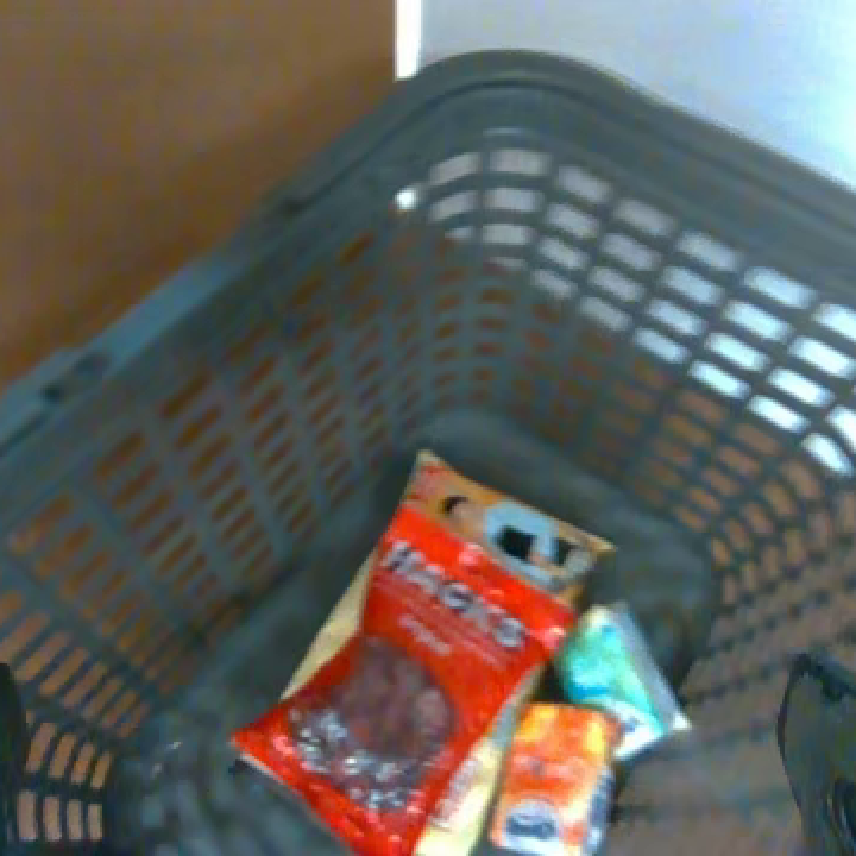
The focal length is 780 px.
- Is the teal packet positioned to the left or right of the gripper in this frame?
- Right.
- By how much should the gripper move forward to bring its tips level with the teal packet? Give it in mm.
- Approx. 257 millimetres.
